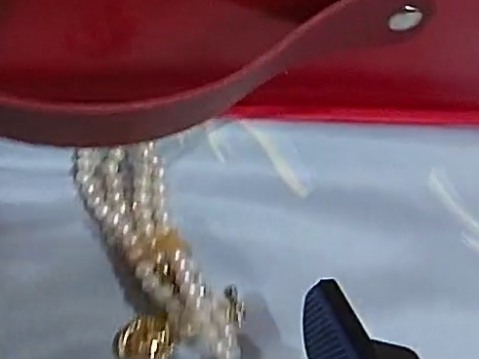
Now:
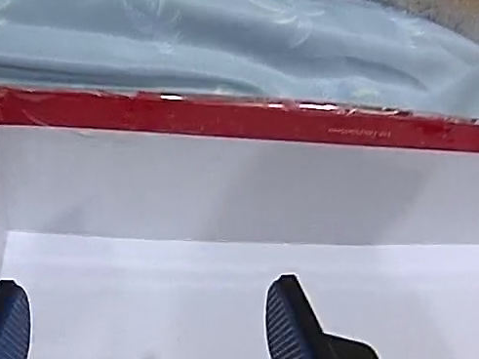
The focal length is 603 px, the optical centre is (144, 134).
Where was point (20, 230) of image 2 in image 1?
out of view
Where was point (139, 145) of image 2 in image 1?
out of view
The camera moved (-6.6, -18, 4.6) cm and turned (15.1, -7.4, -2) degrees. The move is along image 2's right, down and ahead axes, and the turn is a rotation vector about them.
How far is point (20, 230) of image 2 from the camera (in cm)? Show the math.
In image 1: out of view, so can't triangulate
Depth ≈ 28.9 cm
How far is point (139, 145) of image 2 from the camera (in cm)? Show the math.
In image 1: out of view, so can't triangulate
Depth ≈ 25.4 cm
